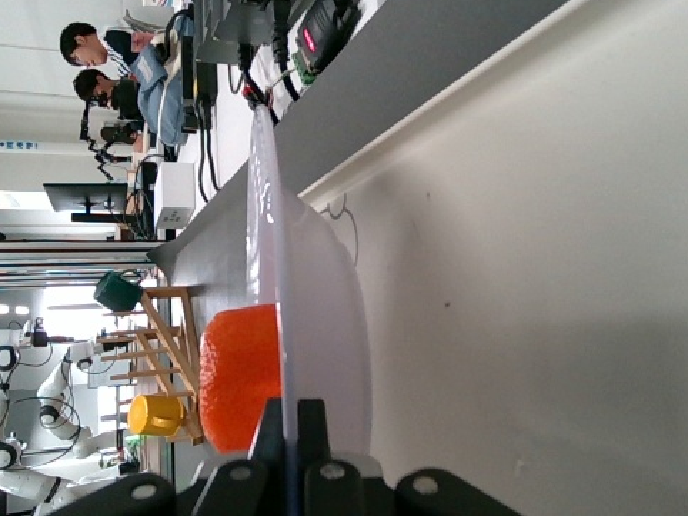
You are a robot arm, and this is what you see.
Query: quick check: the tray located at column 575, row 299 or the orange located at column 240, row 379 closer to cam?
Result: tray
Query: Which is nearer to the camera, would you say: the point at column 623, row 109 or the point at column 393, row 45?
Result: point at column 623, row 109
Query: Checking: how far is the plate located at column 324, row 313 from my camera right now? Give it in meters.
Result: 0.170
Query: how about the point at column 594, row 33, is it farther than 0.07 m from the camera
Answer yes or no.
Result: yes
